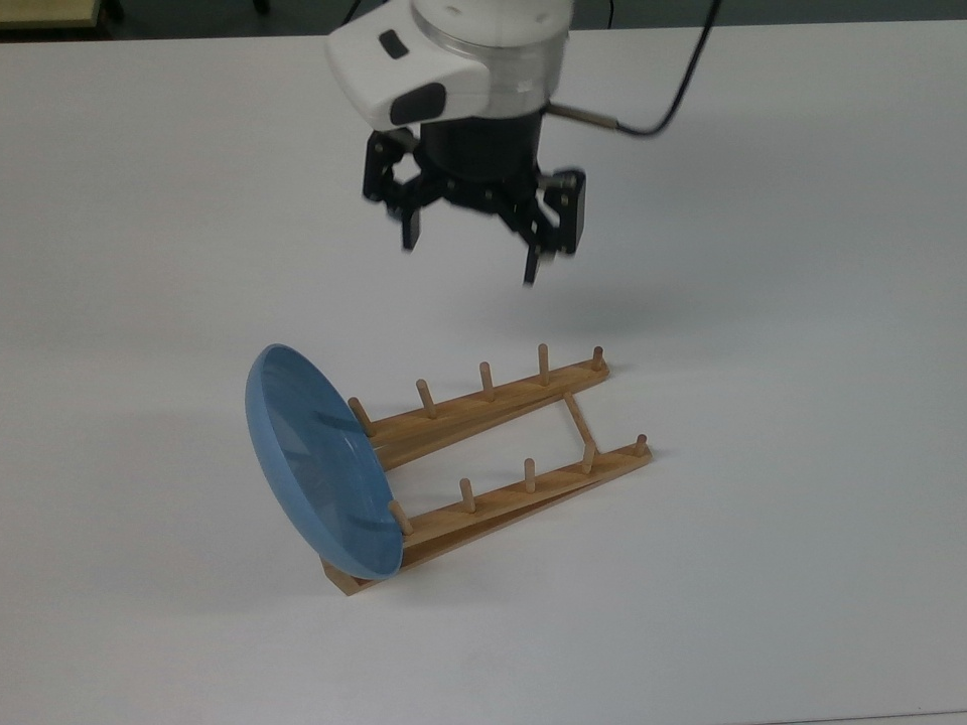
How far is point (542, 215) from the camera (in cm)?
62.5
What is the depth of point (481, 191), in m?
0.581
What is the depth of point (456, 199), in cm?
60.4
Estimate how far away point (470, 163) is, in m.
0.540
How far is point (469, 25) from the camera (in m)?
0.458
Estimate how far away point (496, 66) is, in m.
0.476
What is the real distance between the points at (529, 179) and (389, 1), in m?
0.138
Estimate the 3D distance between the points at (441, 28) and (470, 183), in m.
0.136
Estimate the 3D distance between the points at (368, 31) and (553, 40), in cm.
10.0
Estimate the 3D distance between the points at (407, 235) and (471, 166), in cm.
12.0
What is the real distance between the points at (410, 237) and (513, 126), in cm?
16.1
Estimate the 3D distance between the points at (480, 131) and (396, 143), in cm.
9.1
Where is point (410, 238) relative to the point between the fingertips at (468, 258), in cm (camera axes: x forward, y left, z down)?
-1.4, 4.1, -1.3
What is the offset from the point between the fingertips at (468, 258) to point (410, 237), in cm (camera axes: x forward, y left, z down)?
-1.4, 4.1, -1.4
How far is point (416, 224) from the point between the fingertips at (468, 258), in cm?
4.5
